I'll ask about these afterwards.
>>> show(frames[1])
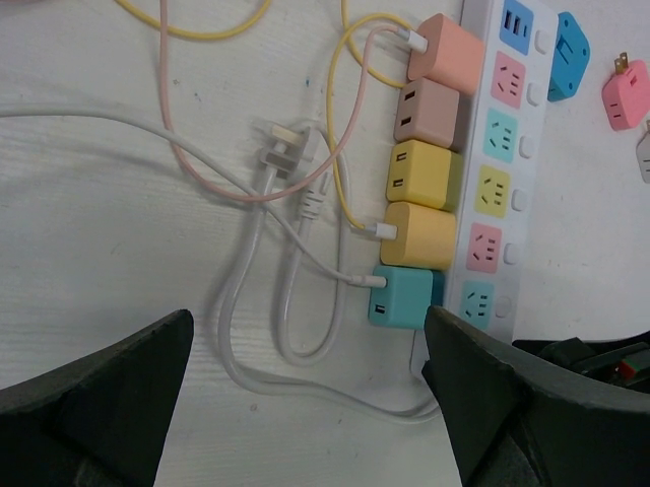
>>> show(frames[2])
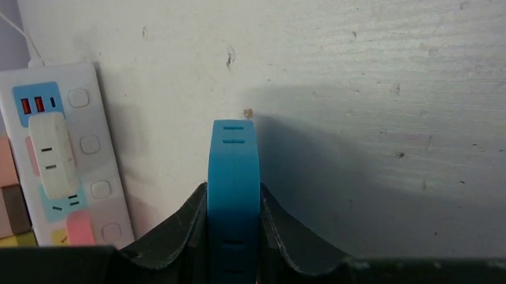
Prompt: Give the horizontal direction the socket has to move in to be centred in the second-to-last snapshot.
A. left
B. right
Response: A

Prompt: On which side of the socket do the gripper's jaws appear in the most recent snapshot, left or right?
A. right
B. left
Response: A

